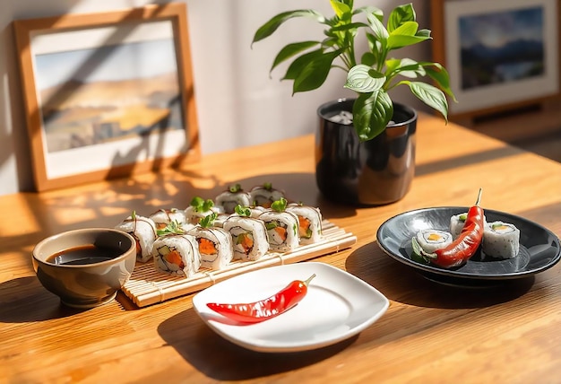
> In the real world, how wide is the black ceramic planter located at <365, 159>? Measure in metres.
0.117 metres
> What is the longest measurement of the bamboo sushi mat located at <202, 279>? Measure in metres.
0.228 metres
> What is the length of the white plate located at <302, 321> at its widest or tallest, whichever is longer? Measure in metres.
0.175 metres
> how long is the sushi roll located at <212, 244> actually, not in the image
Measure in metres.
0.052 metres
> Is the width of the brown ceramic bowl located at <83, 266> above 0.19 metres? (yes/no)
No
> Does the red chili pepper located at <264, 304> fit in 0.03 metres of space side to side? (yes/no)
Yes
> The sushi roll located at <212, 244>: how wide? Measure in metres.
0.034 metres
